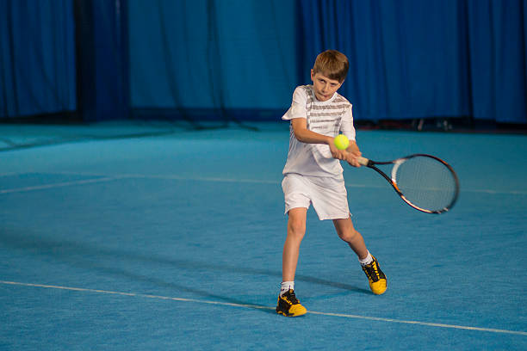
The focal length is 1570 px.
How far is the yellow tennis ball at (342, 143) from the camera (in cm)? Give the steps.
Edge pixels: (341, 134), (341, 150)
Real size ≈ 6.4 cm
Size in the image = 150 − 134 = 16 px
Distance = focal length × real size / size in the image = 1570 × 6.4 / 16 = 628.0 cm
